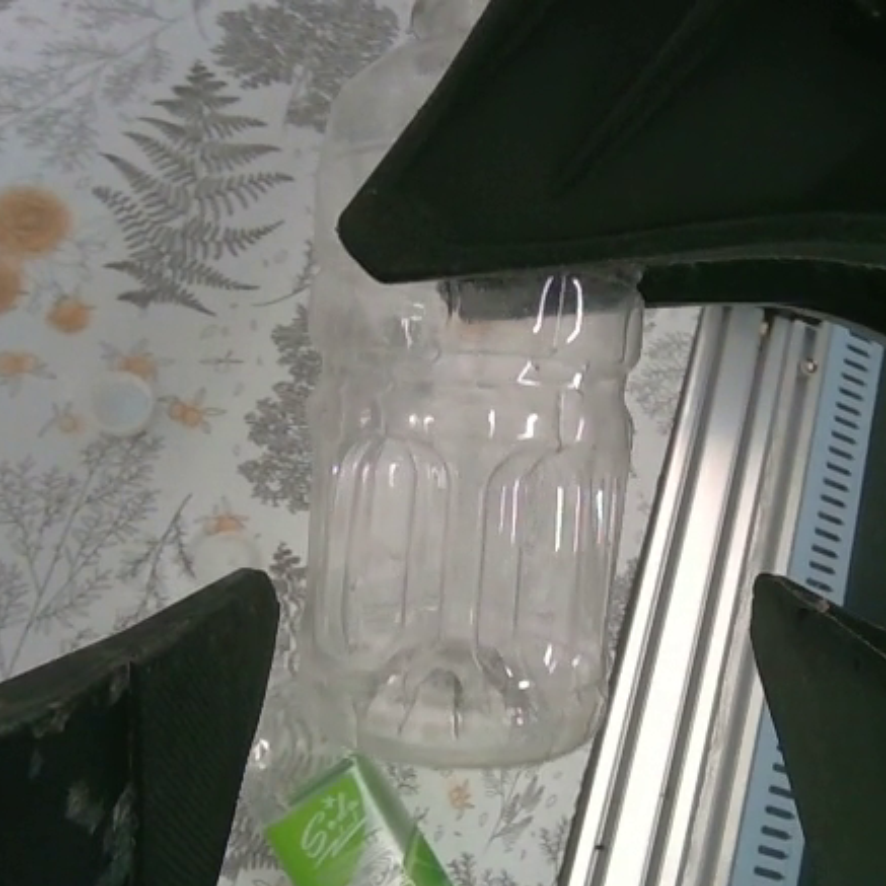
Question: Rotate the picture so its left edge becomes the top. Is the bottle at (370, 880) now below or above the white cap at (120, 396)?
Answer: below

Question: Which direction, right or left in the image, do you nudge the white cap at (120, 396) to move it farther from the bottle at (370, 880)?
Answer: left

